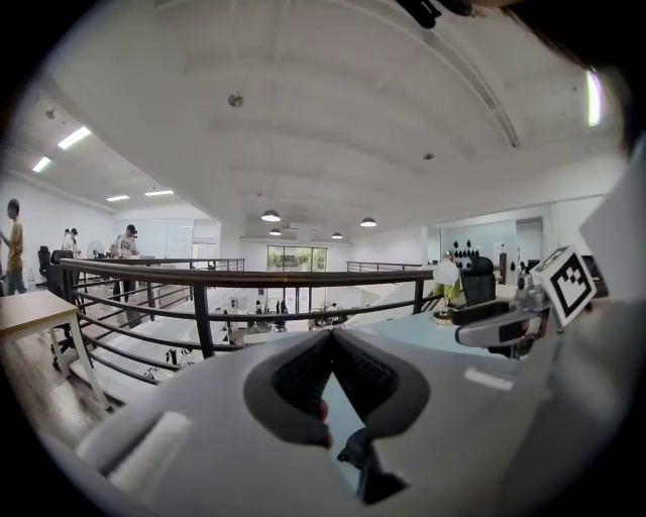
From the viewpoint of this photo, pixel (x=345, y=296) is 6.9 metres away.
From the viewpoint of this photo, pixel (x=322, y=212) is 6.0 metres away.
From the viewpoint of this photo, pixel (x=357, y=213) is 6.3 metres away.
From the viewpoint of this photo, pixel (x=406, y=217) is 4.4 metres away.
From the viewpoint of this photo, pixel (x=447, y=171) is 3.0 metres away.
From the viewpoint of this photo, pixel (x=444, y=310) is 0.7 metres away.
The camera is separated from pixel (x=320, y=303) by 7.1 metres.
